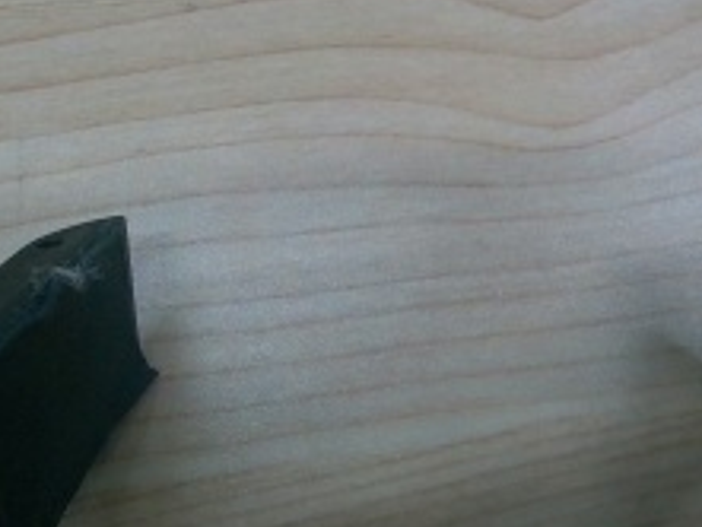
Operator: How far back is the point at (x=640, y=77) relative to the point at (x=204, y=458), as seen by the camera in centimetres? Digits only.
Robot: 2.6
Operator: Which is at a greater distance from the camera, the point at (x=595, y=131) or the point at (x=166, y=512)?
Robot: point at (x=595, y=131)
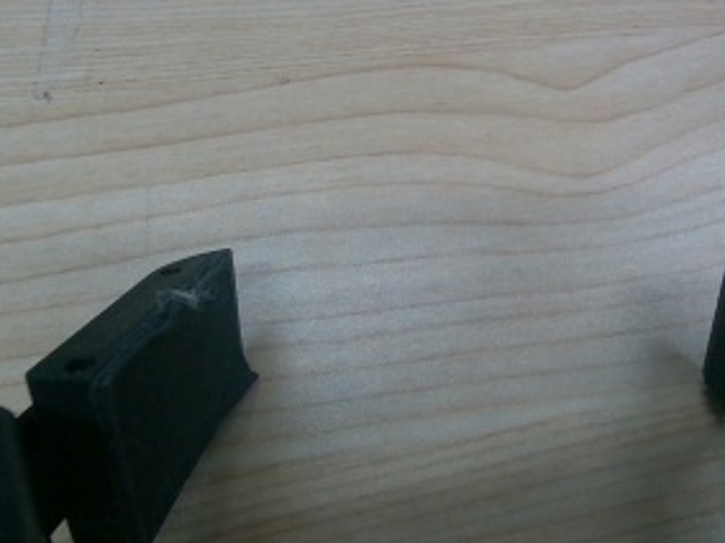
Operator: How far back is the point at (x=416, y=139) relative to the point at (x=406, y=446), as seen by the camera in centimetres? Digits only.
Robot: 2.8
Operator: Which is at a greater distance from the camera, the point at (x=610, y=183) or the point at (x=636, y=480)?
Robot: point at (x=610, y=183)
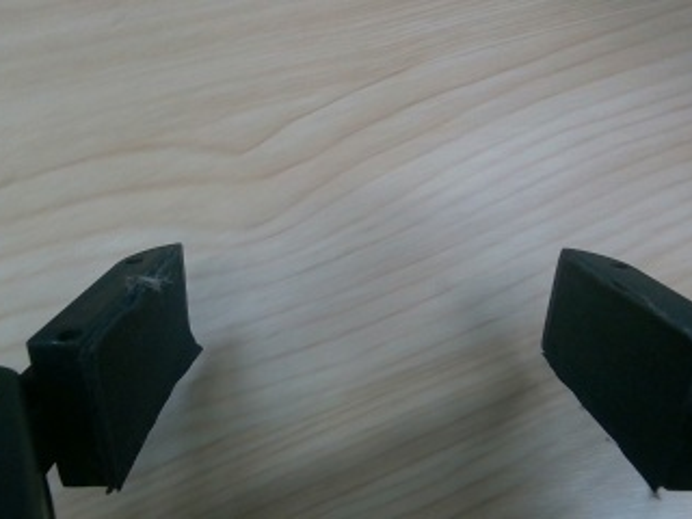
Operator: How far back is the point at (x=100, y=81) relative to the point at (x=204, y=347), as seen by the camera in centimetres? Digits only.
Robot: 3.6
Operator: Which is at a greater distance from the camera, the point at (x=550, y=132) or the point at (x=238, y=470)?
Robot: point at (x=550, y=132)
